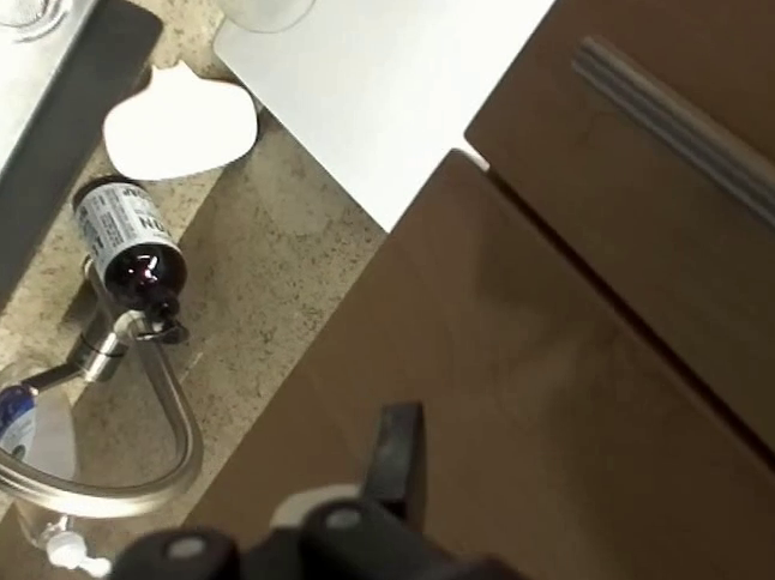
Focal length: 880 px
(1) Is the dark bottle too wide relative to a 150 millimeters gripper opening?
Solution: No.
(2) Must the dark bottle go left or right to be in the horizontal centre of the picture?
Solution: Right.
